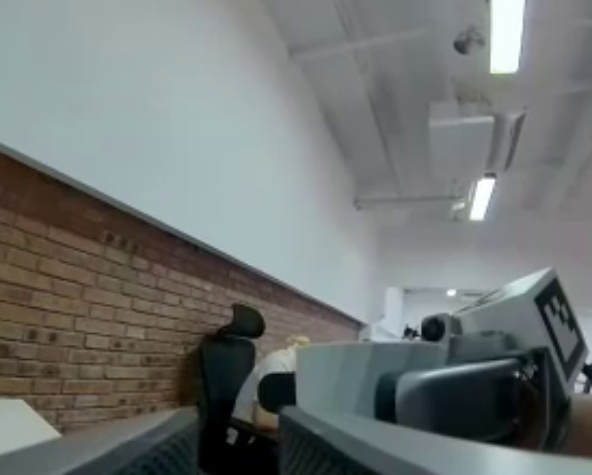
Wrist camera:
In terms of distance to the camera, which is greater: the spot at pixel (318, 154) or the spot at pixel (210, 394)?
Options: the spot at pixel (318, 154) | the spot at pixel (210, 394)
the spot at pixel (318, 154)
How far does the camera sit from the spot at pixel (7, 206)?
Options: 0.7 m | 0.5 m
0.7 m
Depth of the spot at pixel (359, 76) from the viewer?
Options: 2.3 m | 3.9 m
2.3 m
If you stretched a string from the spot at pixel (5, 39) straight to the spot at pixel (359, 76), how long would it be?
Options: 0.9 m | 1.4 m | 0.6 m | 2.2 m
2.2 m
Based on this photo, what's the distance between the spot at pixel (480, 152) and the spot at pixel (286, 340)?
Options: 1.1 m | 2.1 m
2.1 m
